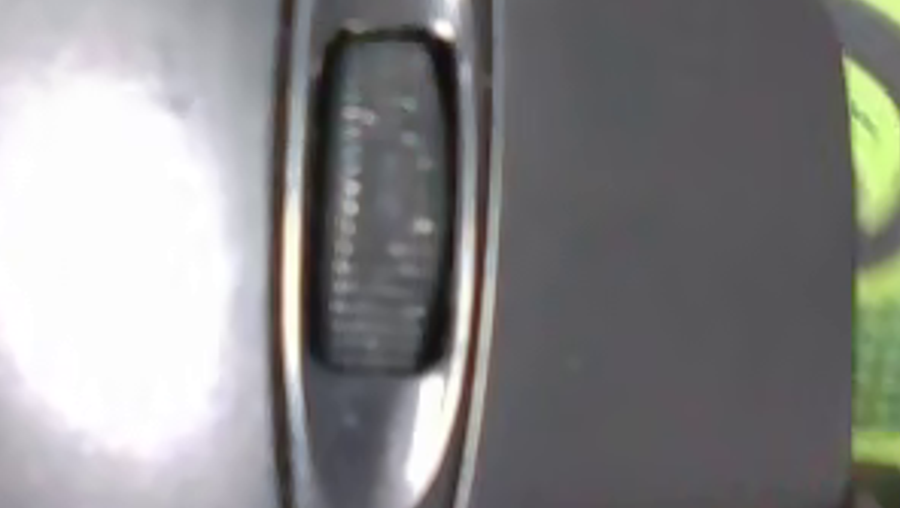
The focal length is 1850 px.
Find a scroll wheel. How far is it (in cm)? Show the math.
Location: (378, 263)
Edges: (381, 38), (381, 372)
Span in pixels = 372 - 38 = 334 px
True span ≈ 1.8 cm
Depth = focal length * true span / span in pixels = 1850 * 1.8 / 334 = 10.0 cm
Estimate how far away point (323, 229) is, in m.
0.100
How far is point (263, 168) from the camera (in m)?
0.100
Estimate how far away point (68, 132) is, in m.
0.101
